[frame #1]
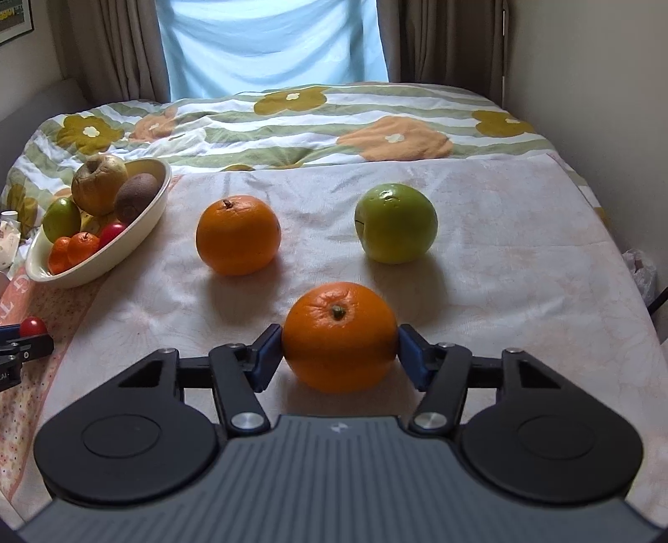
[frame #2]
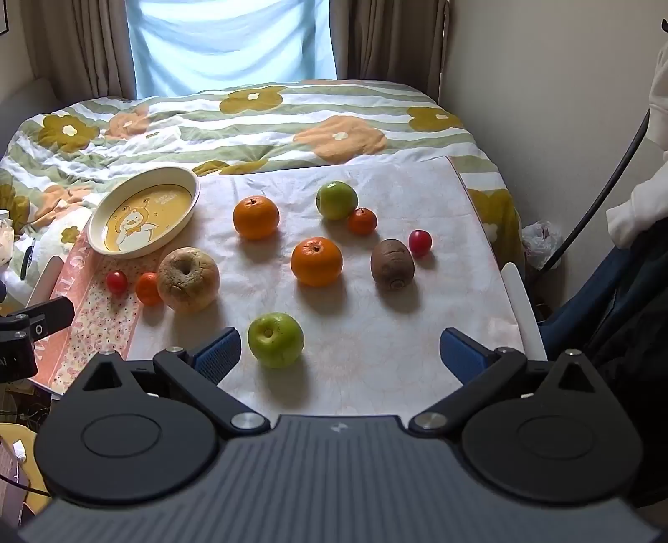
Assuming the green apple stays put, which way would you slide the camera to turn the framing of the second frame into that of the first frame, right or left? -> left
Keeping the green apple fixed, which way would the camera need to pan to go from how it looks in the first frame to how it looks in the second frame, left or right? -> right
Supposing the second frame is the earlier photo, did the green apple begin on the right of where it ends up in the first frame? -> no
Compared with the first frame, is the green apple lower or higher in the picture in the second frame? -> lower
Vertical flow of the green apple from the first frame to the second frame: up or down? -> down
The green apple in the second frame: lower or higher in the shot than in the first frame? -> lower
